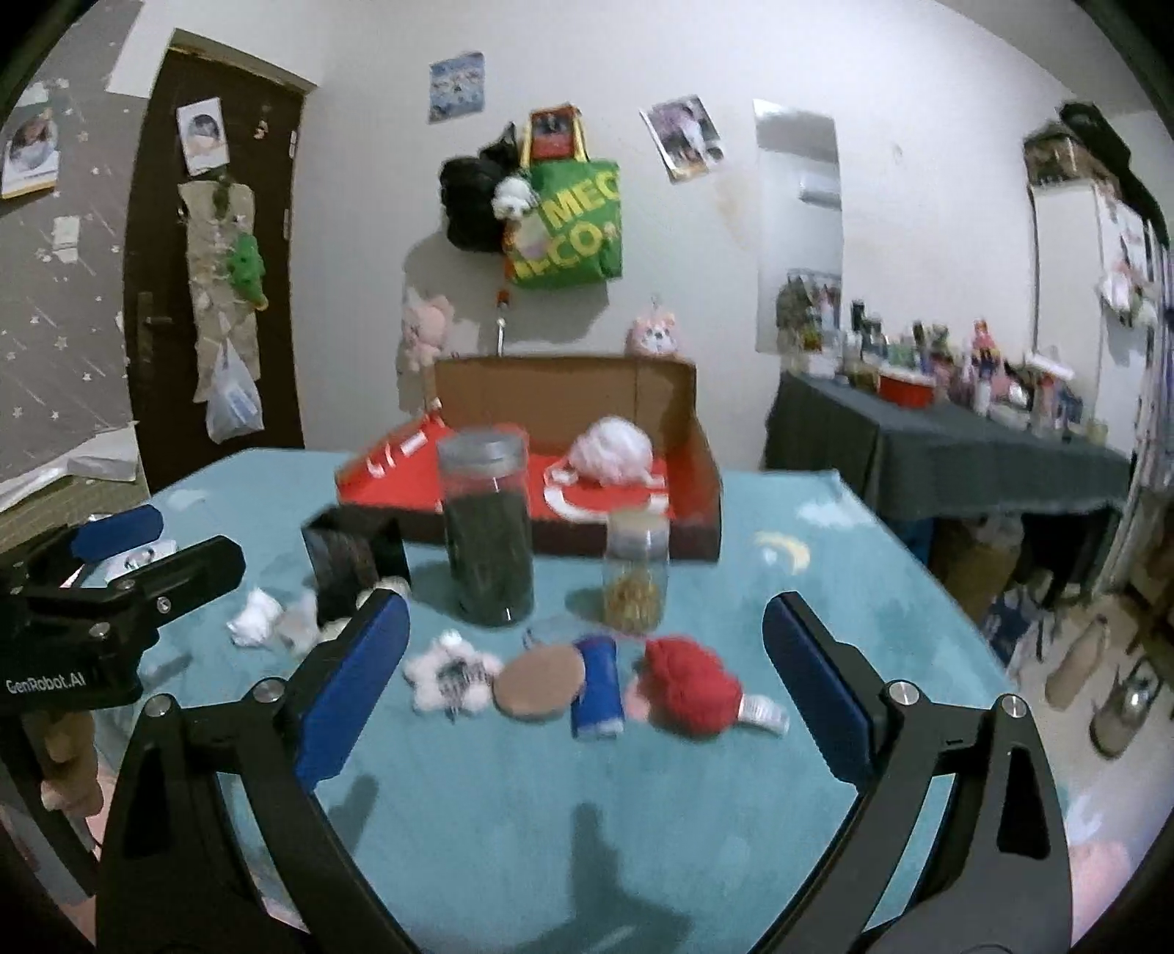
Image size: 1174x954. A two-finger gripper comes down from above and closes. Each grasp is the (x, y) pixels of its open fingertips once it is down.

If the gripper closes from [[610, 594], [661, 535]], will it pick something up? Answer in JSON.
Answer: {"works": true}

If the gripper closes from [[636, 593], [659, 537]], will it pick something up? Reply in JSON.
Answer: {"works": true}

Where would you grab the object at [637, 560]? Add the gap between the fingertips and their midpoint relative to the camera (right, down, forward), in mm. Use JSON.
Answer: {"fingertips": [[587, 558], [682, 564]], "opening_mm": 62, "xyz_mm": [33, 61, 290]}

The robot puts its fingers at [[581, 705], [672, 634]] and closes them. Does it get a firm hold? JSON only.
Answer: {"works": false, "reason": "slips"}

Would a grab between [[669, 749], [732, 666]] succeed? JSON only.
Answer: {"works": true}

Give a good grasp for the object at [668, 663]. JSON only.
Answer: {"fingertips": [[651, 748], [728, 659]]}

